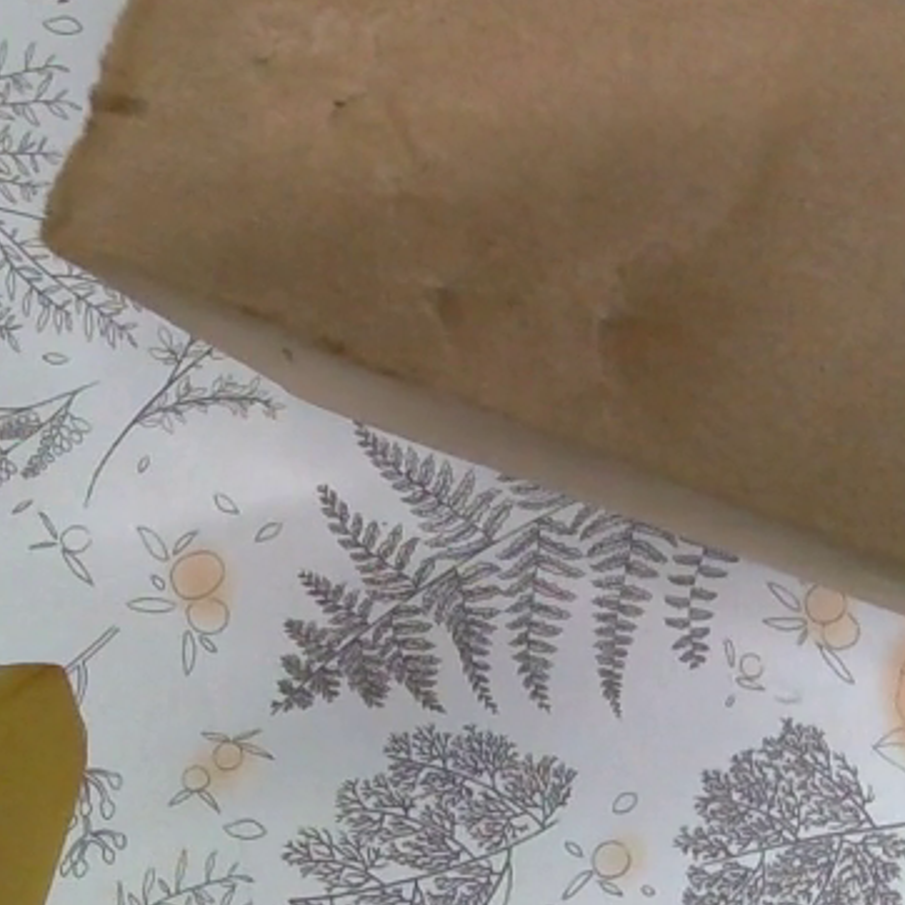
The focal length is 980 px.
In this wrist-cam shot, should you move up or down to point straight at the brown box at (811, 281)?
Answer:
Up.
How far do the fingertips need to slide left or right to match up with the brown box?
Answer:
Right: 28 millimeters.
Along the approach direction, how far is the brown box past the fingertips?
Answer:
17 millimeters.
